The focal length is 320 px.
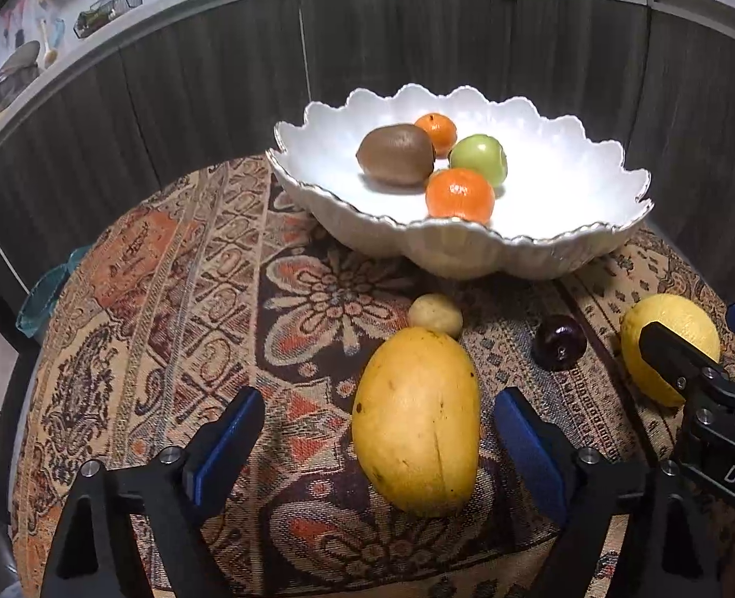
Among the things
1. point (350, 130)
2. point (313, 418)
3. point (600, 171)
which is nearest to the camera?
point (313, 418)

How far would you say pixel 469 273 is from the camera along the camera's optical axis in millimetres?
142

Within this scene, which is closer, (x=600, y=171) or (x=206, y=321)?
(x=206, y=321)

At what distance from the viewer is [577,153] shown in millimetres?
224

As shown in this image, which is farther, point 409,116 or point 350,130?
point 409,116

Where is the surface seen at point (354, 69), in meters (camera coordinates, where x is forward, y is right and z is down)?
(0.529, -0.031, -0.466)

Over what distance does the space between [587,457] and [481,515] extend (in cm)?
5.7

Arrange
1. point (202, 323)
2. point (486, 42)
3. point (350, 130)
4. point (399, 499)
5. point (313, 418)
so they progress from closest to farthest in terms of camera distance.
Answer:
point (399, 499) < point (313, 418) < point (202, 323) < point (350, 130) < point (486, 42)

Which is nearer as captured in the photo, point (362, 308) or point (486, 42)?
point (362, 308)

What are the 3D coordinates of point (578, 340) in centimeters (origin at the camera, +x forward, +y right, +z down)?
(12.8, 10.1, 2.0)

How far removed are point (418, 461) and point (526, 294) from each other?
0.128 m

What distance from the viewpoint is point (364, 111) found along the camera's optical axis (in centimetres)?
28.4

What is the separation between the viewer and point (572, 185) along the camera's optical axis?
0.223 metres

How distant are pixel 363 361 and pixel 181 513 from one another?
113 mm

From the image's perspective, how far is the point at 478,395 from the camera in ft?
0.364

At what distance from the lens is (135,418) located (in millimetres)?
130

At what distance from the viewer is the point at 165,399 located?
138 mm

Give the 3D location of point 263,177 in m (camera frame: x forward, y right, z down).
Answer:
(0.300, -0.108, -0.125)

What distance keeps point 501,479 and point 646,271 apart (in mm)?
198

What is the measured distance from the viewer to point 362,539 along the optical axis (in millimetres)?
97

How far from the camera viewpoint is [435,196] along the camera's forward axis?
7.49 inches

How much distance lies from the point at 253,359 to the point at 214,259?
9.9 centimetres

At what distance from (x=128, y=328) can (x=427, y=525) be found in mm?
210
